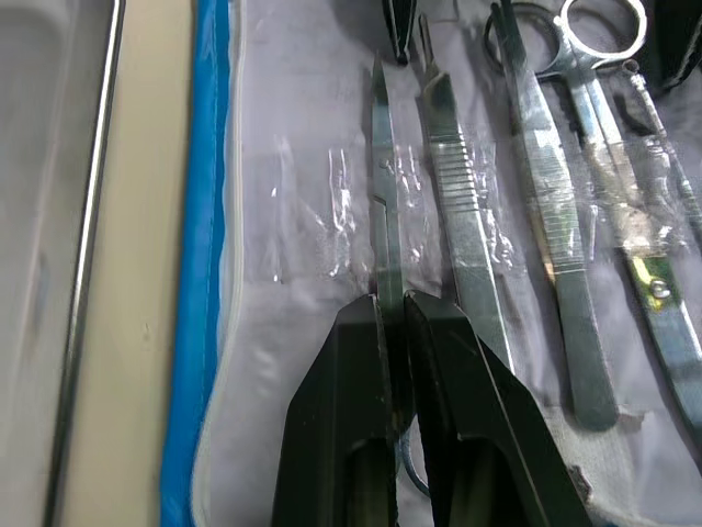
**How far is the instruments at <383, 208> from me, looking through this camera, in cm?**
It's 11.3 centimetres away.

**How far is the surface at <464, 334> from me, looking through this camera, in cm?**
It's 7.4 centimetres away.

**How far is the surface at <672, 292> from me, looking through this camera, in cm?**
It's 10.5 centimetres away.

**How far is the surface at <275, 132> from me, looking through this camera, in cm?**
It's 12.4 centimetres away.

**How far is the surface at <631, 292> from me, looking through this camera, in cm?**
It's 10.7 centimetres away.

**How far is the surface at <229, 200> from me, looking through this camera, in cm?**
It's 11.9 centimetres away.

